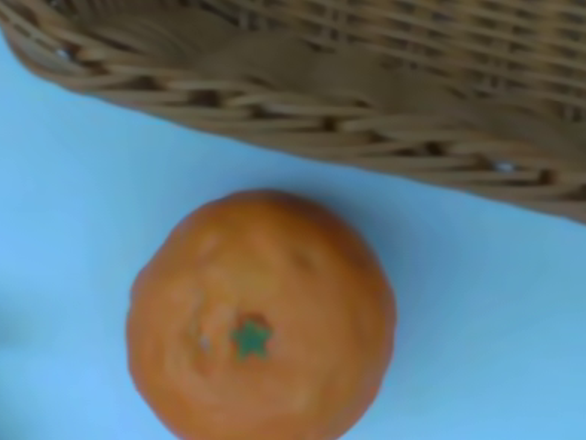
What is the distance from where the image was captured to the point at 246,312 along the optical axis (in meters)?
0.22

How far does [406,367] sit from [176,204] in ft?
0.29

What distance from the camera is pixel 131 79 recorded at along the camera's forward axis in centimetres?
20.2

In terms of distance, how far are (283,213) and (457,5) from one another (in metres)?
0.09

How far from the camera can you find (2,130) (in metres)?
0.28

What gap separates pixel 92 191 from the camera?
0.28 meters

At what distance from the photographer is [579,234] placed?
0.958 ft

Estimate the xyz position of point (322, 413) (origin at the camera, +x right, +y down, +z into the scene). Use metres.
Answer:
(0.008, 0.050, 0.230)

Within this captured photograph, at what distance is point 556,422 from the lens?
289 mm

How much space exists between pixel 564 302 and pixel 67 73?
0.17 m

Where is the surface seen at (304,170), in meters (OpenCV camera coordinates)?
(0.004, -0.016, 0.284)

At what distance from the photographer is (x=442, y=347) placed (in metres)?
0.29

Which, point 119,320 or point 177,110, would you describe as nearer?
point 177,110

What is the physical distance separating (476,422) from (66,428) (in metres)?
0.13

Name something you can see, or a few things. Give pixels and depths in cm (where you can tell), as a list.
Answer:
- tan basket [396, 46]: 26.8 cm
- orange tangerine [259, 323]

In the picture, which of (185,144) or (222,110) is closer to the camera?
(222,110)

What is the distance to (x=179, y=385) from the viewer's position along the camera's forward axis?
8.92 inches
